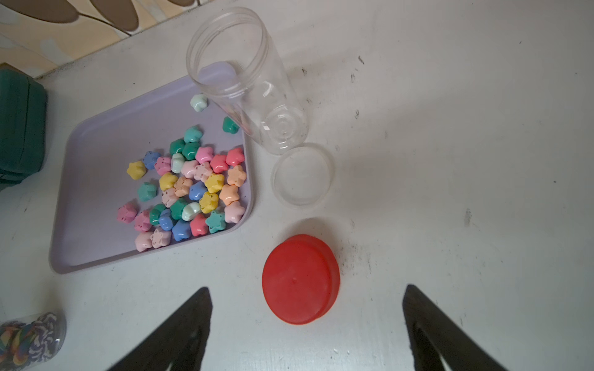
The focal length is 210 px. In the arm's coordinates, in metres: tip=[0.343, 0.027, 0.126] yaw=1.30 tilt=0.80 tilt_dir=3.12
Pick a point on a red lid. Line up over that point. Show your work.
Red lid: at (300, 279)
Where the gripper would land: (328, 277)
Offset right in the picture ≈ -0.024 m
Offset up in the picture ≈ -0.002 m
Picture right, in the arm's axes = (cos(yaw), sin(yaw)) = (cos(1.30), sin(1.30)) = (0.267, 0.964)
Picture up, in the arm's axes = (-sin(yaw), cos(yaw)) = (-0.964, 0.267)
Move = offset right × picture right + offset up × picture up = -0.024 × (0.267, 0.964) + (-0.002) × (-0.964, 0.267) = (-0.004, -0.024) m
Target = tip + move = (0.343, 0.027) + (-0.004, -0.024) = (0.339, 0.003) m
Length of the move = √((-0.004)² + (-0.024)²) = 0.024 m
Lined up before moving (within 0.02 m)? 0.024 ≥ 0.02, so no
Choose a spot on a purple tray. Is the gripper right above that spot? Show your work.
Purple tray: at (96, 167)
Where the gripper would land: (328, 277)
Offset right in the picture ≈ -0.360 m
Offset up in the picture ≈ 0.133 m
Picture right, in the arm's axes = (cos(yaw), sin(yaw)) = (cos(1.30), sin(1.30)) = (0.267, 0.964)
Picture up, in the arm's axes = (-sin(yaw), cos(yaw)) = (-0.964, 0.267)
Move = offset right × picture right + offset up × picture up = -0.360 × (0.267, 0.964) + 0.133 × (-0.964, 0.267) = (-0.224, -0.312) m
Target = tip + move = (0.343, 0.027) + (-0.224, -0.312) = (0.119, -0.285) m
Length of the move = √((-0.224)² + (-0.312)²) = 0.384 m
Lined up (within 0.02 m)? 0.384 ≥ 0.02, so no
